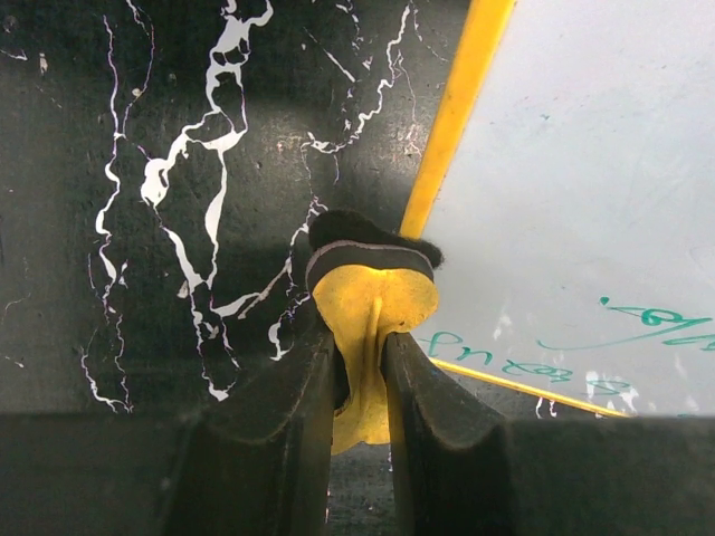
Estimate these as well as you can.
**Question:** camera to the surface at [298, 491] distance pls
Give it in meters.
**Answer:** It's roughly 0.082 meters from the lens.

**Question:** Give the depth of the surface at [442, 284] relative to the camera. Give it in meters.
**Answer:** The surface at [442, 284] sits about 0.155 meters away.

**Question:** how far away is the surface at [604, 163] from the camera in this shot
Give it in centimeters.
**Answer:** The camera is 9.8 centimeters from the surface at [604, 163].

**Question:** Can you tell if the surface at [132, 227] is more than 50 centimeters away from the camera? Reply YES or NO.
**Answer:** NO

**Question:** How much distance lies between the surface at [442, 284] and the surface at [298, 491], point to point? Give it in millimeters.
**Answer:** approx 88 millimeters

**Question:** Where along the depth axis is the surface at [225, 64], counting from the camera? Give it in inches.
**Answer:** Looks like 8.4 inches.

